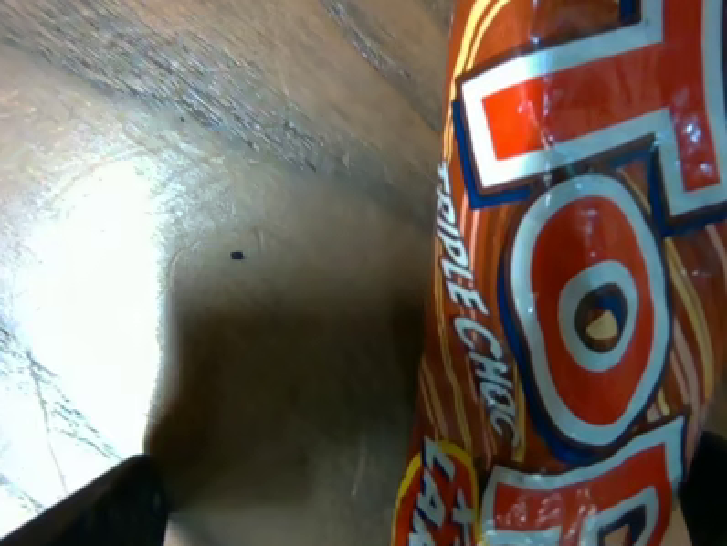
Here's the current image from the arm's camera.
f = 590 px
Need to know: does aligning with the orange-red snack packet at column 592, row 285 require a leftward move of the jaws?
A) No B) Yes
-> A
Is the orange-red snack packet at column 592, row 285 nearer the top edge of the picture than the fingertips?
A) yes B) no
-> A
